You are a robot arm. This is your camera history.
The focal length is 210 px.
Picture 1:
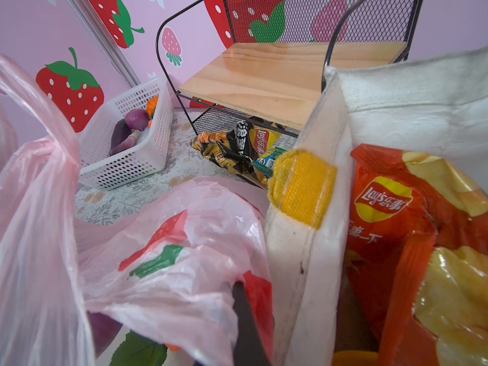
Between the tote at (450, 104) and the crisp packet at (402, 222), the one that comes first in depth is the tote.
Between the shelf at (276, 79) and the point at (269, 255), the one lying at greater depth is the shelf at (276, 79).
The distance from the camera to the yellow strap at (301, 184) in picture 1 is 10.9cm.
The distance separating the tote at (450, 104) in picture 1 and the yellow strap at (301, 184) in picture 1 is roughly 10.1cm.
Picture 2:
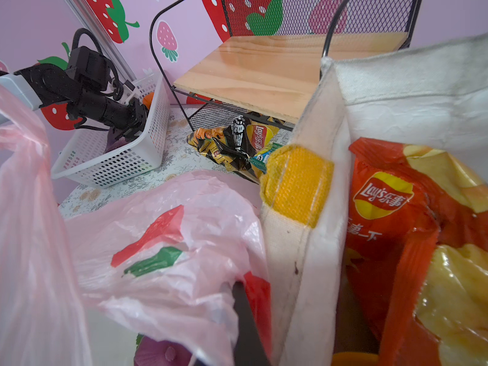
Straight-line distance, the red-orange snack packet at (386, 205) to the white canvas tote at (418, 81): 7.5cm.
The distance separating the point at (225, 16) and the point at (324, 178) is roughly 45.7cm.
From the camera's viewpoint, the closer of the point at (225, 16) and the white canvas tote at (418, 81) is the white canvas tote at (418, 81).
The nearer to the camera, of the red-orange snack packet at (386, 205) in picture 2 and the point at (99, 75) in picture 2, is the red-orange snack packet at (386, 205) in picture 2.
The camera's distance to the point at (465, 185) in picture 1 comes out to 12.3cm.
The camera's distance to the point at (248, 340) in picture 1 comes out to 6.3cm.
